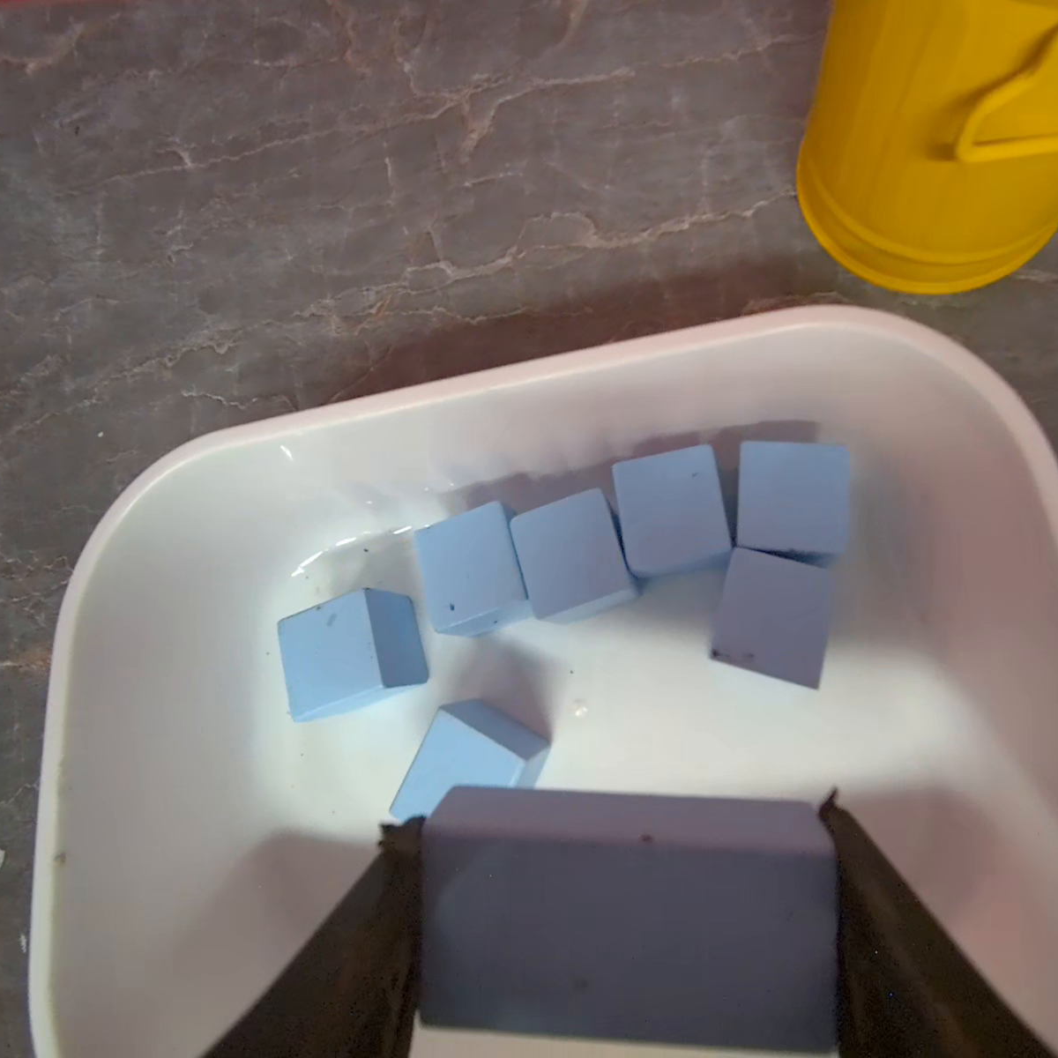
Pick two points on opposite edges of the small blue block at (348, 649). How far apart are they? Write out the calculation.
Physical size ≈ 3.0 cm
Edges: (336, 599), (363, 705)
Apparent size = √((363 − 336)² + (705 − 599)²) = 109 px
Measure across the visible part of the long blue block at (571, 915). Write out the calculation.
Physical size ≈ 5.7 cm
Edges: (423, 908), (836, 928)
Apparent size = √((836 − 423)² + (928 − 908)²) = 413 px
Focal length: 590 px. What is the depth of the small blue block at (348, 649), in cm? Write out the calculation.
Distance = focal length × physical size ÷ apparent size = 590 × 3.0 ÷ 109 = 16.2 cm
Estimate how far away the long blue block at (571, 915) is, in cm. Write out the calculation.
Distance = focal length × physical size ÷ apparent size = 590 × 5.7 ÷ 413 = 8.1 cm
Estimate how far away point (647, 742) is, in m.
0.185
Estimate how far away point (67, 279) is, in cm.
26.4
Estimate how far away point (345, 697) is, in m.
0.172
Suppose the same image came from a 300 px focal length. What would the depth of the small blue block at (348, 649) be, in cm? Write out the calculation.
Distance = focal length × physical size ÷ apparent size = 300 × 3.0 ÷ 109 = 8.3 cm
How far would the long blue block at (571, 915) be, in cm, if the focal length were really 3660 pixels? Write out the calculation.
Distance = focal length × physical size ÷ apparent size = 3660 × 5.7 ÷ 413 = 50.5 cm
